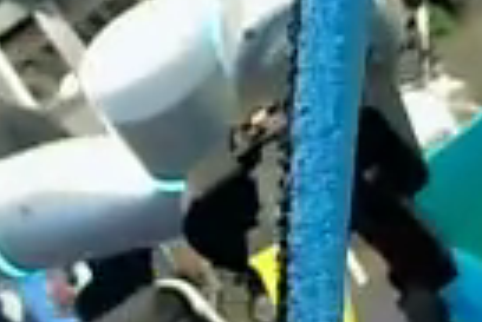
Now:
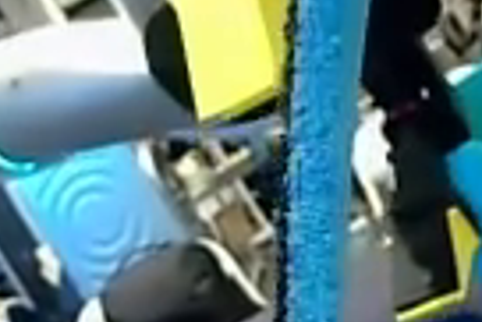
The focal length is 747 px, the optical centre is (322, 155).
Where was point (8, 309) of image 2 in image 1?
out of view
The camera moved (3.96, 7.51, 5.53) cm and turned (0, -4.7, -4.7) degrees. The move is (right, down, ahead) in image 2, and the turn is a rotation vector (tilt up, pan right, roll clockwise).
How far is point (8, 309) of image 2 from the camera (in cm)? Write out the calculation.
Match in image 1: out of view, so can't triangulate
Estimated depth ≈ 411.5 cm
